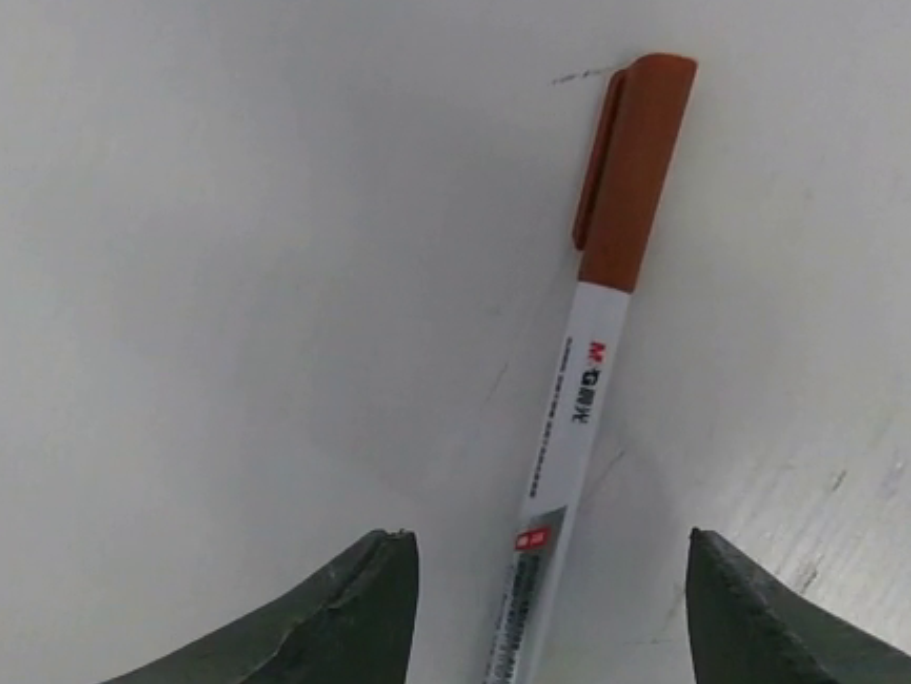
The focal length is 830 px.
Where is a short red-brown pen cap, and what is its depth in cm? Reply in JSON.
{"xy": [646, 93], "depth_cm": 14.6}
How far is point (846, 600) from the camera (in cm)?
16.6
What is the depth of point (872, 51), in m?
0.15
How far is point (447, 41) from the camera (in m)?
0.15
